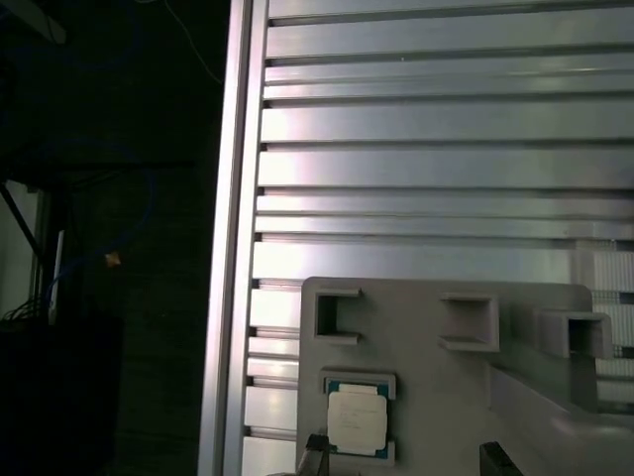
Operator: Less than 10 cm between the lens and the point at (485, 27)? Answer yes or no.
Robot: No
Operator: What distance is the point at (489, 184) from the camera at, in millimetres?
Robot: 312 mm from the camera.
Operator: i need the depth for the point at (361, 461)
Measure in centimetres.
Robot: 29.1 cm or so.
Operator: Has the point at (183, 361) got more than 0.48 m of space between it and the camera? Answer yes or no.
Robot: Yes
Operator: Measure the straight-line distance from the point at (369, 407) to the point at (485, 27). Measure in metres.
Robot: Looks like 0.320 m.
